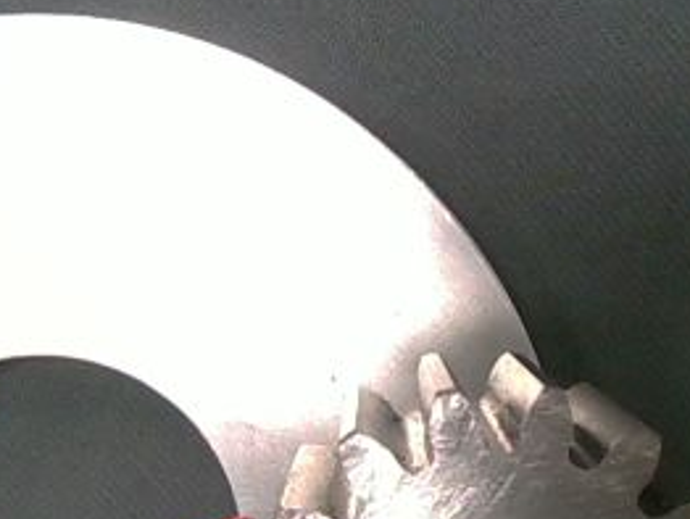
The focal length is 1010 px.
How far does the point at (351,191) lie from the point of view of this shot in cm? Answer: 13.2
Give me the depth of the round silvery plate at (206,243). (Unit: cm) Answer: 13.3
I'd like the distance from the camera to the point at (370,177). (Unit: cm) Answer: 13.2
The point at (609,172) — depth in cm? Answer: 13.6
How far from the camera would you say the point at (93,446) is in cm? Answer: 14.3
Estimate how far from the lens the point at (686,56) is. (Unit: cm) Answer: 13.4
What's the straight distance from the round silvery plate at (206,243) over to the point at (456,296) in cm? Answer: 3.3
So how far away from us is the point at (412,356) in this picture in cm? Answer: 13.3
